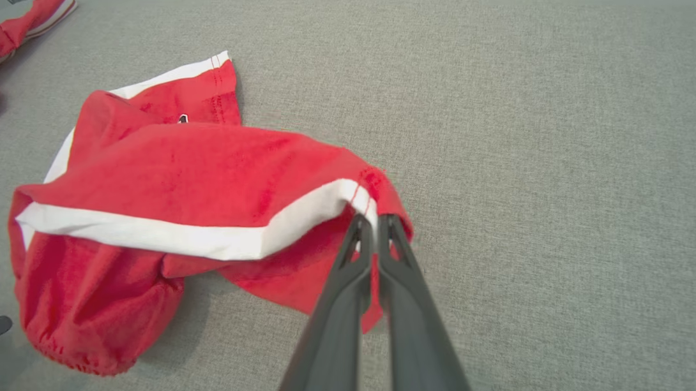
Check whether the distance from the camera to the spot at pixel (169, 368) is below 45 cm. Yes
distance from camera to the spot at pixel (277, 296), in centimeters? 17.3 cm, roughly.
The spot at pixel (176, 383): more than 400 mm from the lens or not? No
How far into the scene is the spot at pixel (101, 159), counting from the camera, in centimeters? It's roughly 16.3 cm from the lens.
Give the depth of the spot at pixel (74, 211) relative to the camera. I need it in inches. The spot at pixel (74, 211) sits about 6.1 in away.
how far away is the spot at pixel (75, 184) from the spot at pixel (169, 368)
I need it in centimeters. ~11.6 cm
